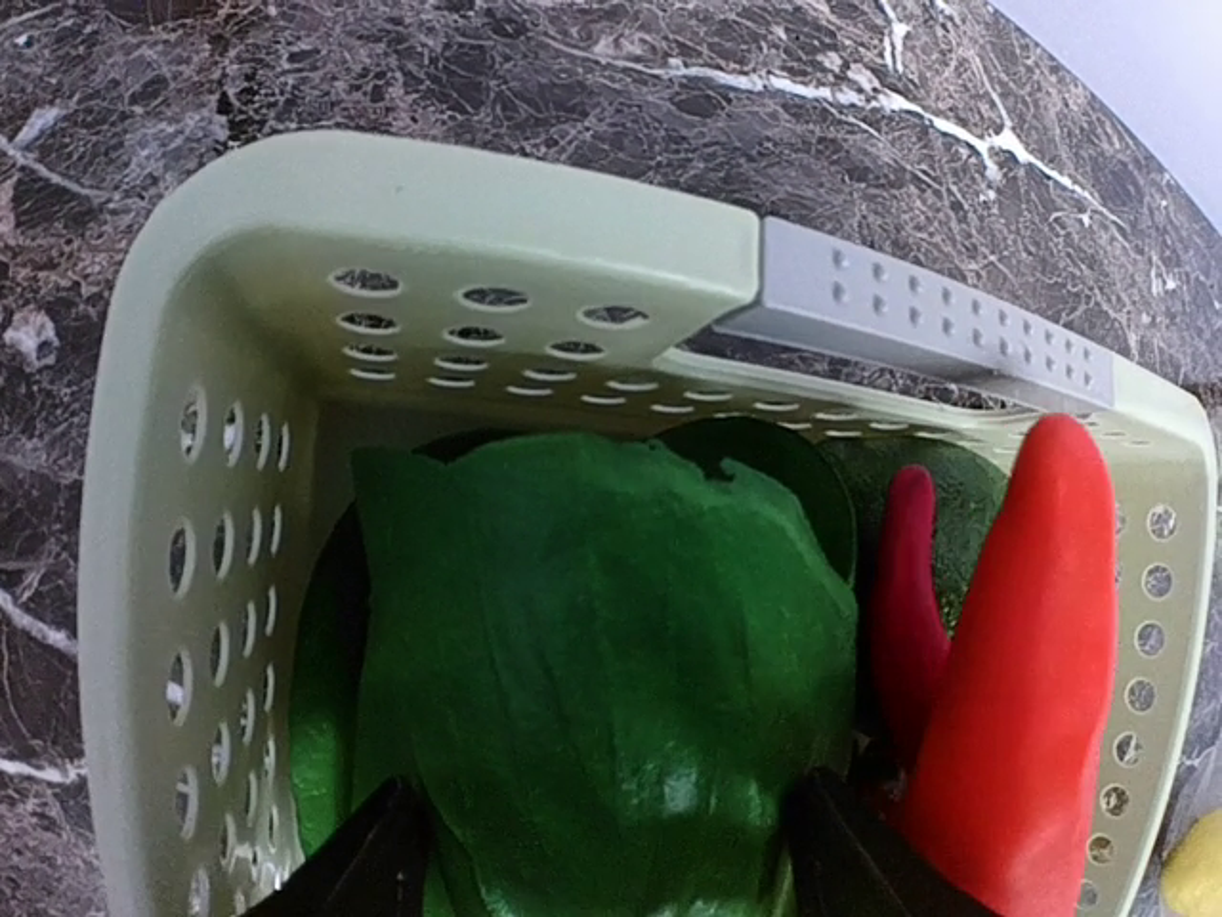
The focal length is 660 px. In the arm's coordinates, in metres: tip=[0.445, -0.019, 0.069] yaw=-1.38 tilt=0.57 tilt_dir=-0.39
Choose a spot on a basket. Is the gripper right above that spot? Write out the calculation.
Basket: pixel (153, 478)
Going straight down, the gripper lands at: (610, 808)
Error right in the picture ≈ -0.055 m
Error up in the picture ≈ 0.050 m
Picture right, in the arm's axes = (cos(yaw), sin(yaw)) = (cos(-1.38), sin(-1.38)) = (0.190, -0.982)
Picture up, in the arm's axes = (-sin(yaw), cos(yaw)) = (0.982, 0.190)
Move = error right · picture right + error up · picture up = -0.055 · (0.190, -0.982) + 0.050 · (0.982, 0.190) = (0.039, 0.064) m
Goal = tip + move = (0.445, -0.019) + (0.039, 0.064) = (0.484, 0.045) m
Distance to move = √(0.039² + 0.064²) = 0.075 m
Lined up (within 0.02 m)? 0.075 ≥ 0.02, so no
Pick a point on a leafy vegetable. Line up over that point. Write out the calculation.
Leafy vegetable: pixel (611, 650)
Going straight down, the gripper lands at: (610, 808)
Error right in the picture ≈ -0.007 m
Error up in the picture ≈ 0.031 m
Picture right, in the arm's axes = (cos(yaw), sin(yaw)) = (cos(-1.38), sin(-1.38)) = (0.190, -0.982)
Picture up, in the arm's axes = (-sin(yaw), cos(yaw)) = (0.982, 0.190)
Move = error right · picture right + error up · picture up = -0.007 · (0.190, -0.982) + 0.031 · (0.982, 0.190) = (0.029, 0.013) m
Goal = tip + move = (0.445, -0.019) + (0.029, 0.013) = (0.474, -0.006) m
Distance to move = √(0.029² + 0.013²) = 0.032 m
Lined up before the move (within 0.02 m)? 0.032 ≥ 0.02, so no
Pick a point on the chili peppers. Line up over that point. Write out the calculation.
Chili peppers: pixel (1012, 669)
Going straight down, the gripper lands at: (610, 808)
Error right in the picture ≈ 0.039 m
Error up in the picture ≈ 0.026 m
Picture right, in the arm's axes = (cos(yaw), sin(yaw)) = (cos(-1.38), sin(-1.38)) = (0.190, -0.982)
Picture up, in the arm's axes = (-sin(yaw), cos(yaw)) = (0.982, 0.190)
Move = error right · picture right + error up · picture up = 0.039 · (0.190, -0.982) + 0.026 · (0.982, 0.190) = (0.033, -0.033) m
Goal = tip + move = (0.445, -0.019) + (0.033, -0.033) = (0.478, -0.052) m
Distance to move = √(0.033² + (-0.033)²) = 0.047 m
Lined up before the move (within 0.02 m)? 0.047 ≥ 0.02, so no
